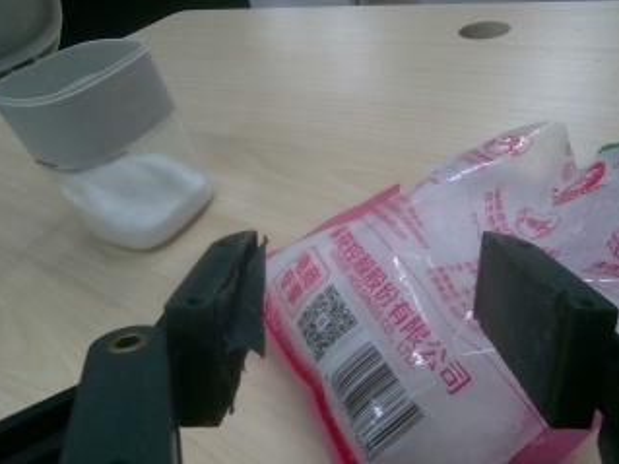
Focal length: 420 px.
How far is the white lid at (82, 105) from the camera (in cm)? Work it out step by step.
Actual span ≈ 7.8 cm
Edge pixels: (18, 137), (155, 69)
Apparent span = √((155 − 18)² + (137 − 69)²) = 153 px
Distance from the camera = focal length × actual span ÷ apparent span = 420 × 7.8 ÷ 153 = 21.4 cm
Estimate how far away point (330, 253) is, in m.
0.165
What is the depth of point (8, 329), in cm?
23.7
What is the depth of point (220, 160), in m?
0.330
